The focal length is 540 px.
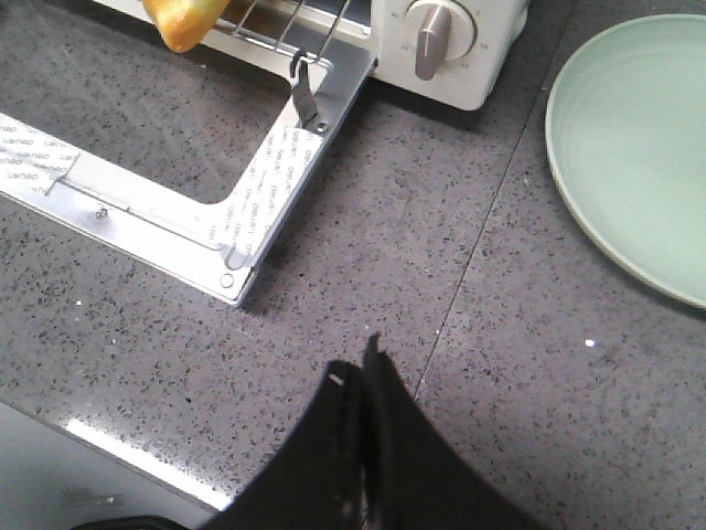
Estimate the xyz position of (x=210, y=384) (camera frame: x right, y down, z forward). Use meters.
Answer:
(-0.070, 0.067, 0.274)

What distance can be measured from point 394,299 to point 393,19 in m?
0.143

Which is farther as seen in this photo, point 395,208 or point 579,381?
point 395,208

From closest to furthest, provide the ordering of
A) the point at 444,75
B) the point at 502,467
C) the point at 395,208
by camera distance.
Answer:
the point at 502,467, the point at 444,75, the point at 395,208

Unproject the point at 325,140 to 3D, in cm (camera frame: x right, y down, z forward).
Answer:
(-1.2, -5.9, 28.5)

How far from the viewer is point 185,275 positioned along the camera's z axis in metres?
0.260

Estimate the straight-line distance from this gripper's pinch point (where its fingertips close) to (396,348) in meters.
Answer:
0.168

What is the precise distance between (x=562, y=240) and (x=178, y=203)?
210mm

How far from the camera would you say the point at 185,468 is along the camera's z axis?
25.8 cm

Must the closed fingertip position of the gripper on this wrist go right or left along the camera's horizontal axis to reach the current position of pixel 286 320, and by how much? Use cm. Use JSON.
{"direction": "left", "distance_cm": 3.6}

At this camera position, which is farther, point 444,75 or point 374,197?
point 374,197

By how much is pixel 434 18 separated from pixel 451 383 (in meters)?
0.175

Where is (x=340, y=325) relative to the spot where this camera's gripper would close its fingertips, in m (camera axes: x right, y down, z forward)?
(-0.008, 0.007, 0.170)

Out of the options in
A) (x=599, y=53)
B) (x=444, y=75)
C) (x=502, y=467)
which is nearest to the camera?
(x=502, y=467)

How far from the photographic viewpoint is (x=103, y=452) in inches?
10.28

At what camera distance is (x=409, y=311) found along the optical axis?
0.953 feet

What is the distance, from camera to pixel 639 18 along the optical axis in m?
0.339

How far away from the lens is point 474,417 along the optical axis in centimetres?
26.9

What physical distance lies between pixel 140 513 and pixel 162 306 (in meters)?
0.099

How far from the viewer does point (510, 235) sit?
0.309 meters

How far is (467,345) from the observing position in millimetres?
284

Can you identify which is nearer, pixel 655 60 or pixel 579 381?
pixel 579 381

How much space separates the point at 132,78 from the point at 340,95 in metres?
0.145

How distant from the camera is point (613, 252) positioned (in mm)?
274

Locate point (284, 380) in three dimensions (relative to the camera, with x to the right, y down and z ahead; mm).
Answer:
(-33, 65, 275)

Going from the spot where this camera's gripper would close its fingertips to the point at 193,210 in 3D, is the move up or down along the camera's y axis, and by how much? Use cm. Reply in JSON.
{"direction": "up", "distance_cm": 5.3}

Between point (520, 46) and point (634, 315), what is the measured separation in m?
0.189
